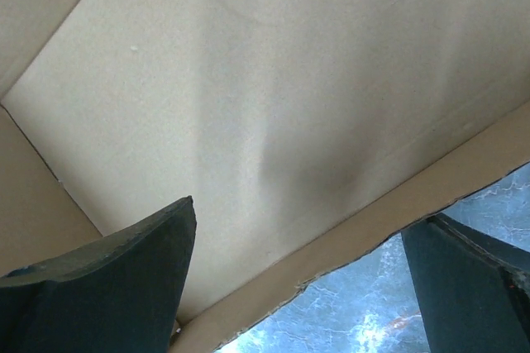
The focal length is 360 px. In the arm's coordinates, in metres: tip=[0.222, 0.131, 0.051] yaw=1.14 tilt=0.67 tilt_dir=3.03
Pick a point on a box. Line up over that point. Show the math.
Box: at (323, 96)
Where the gripper would land: (317, 175)
Gap right in the picture ≈ 0.003 m
Gap up in the picture ≈ 0.041 m
Picture right, in the arm's axes = (cos(yaw), sin(yaw)) = (cos(1.14), sin(1.14)) = (0.418, 0.909)
Picture up, in the arm's axes = (-sin(yaw), cos(yaw)) = (-0.909, 0.418)
Move = gap right * picture right + gap up * picture up = 0.003 * (0.418, 0.909) + 0.041 * (-0.909, 0.418) = (-0.036, 0.020) m
New position = tip + move = (0.222, 0.131) + (-0.036, 0.020) = (0.186, 0.151) m
Distance to move = sqrt((-0.036)^2 + 0.020^2) = 0.041 m
Lined up already (within 0.02 m)? 0.041 >= 0.02, so no
